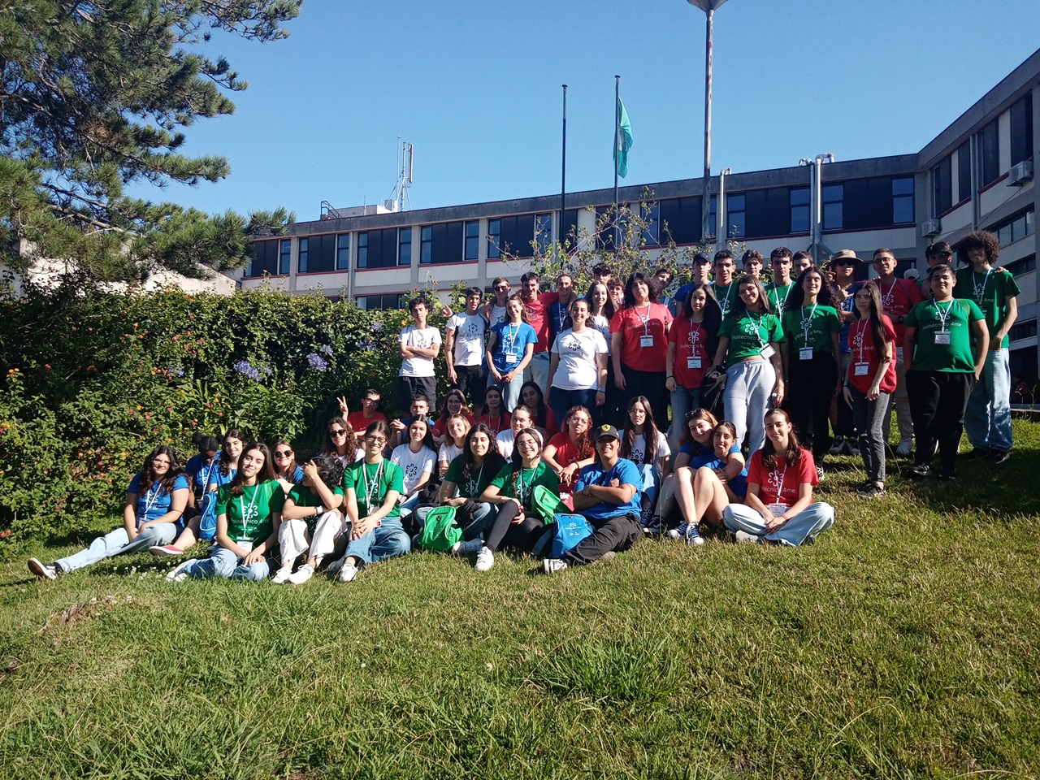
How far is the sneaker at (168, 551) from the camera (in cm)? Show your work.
Edge pixels: (149, 551), (183, 550)
True size across the view ≈ 22.6 cm
Size in the image = √((183 - 149)² + (551 - 550)²) = 34 px
Focal length ≈ 780 px
Distance from the camera = focal length · true size / size in the image = 780 · 22.6 / 34 = 518.5 cm
